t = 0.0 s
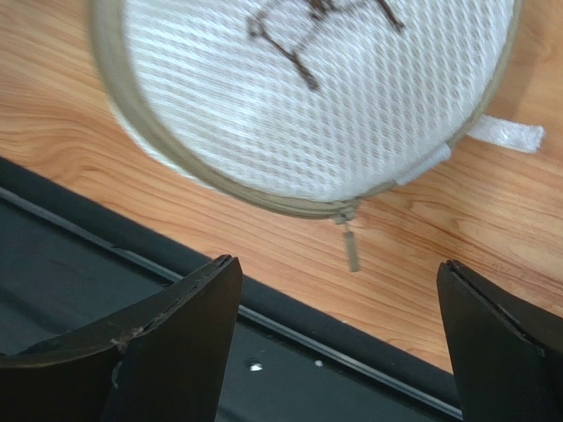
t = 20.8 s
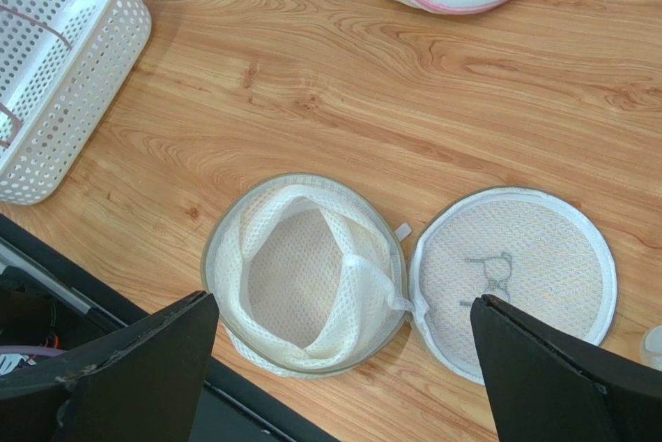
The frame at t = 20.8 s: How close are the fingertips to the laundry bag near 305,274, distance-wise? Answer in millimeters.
276 mm
